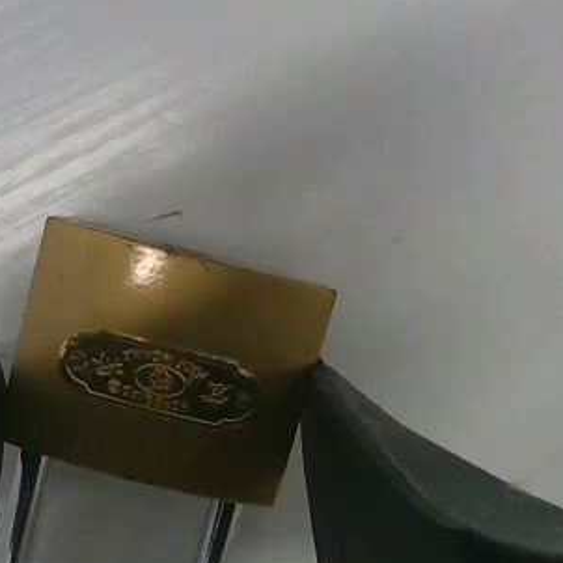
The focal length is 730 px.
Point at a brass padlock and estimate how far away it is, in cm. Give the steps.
Position in the image: (164, 358)
Edge pixels: (135, 480), (192, 252)
Size in the image = sqrt((192 - 135)**2 + (480 - 252)**2) = 235 px
True size ~ 4.5 cm
Depth = focal length * true size / size in the image = 730 * 4.5 / 235 = 14.0 cm
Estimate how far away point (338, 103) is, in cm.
15.5
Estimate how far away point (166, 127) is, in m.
0.15
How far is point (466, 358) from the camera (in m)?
0.16
